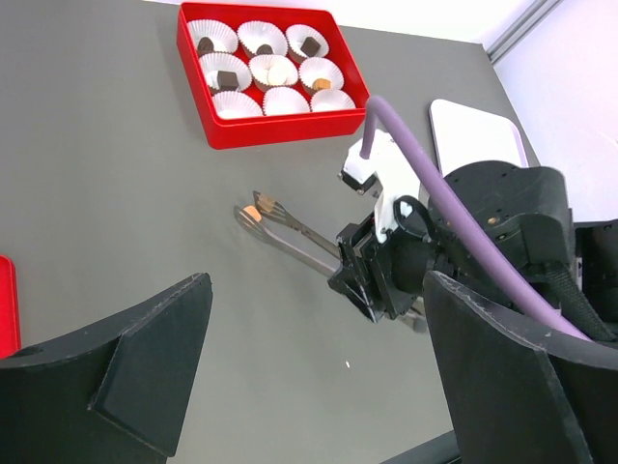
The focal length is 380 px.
> Say how far the tan chocolate at 252,214 is from point 254,335.
15.7 cm
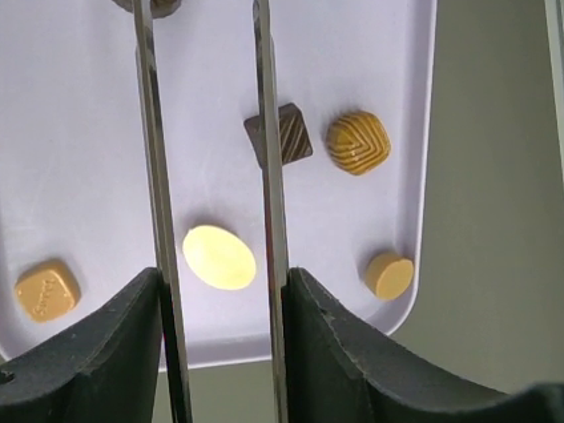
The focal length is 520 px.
> Say how far the tray at 12,84 is from the chocolates at 358,141.
16.2 cm
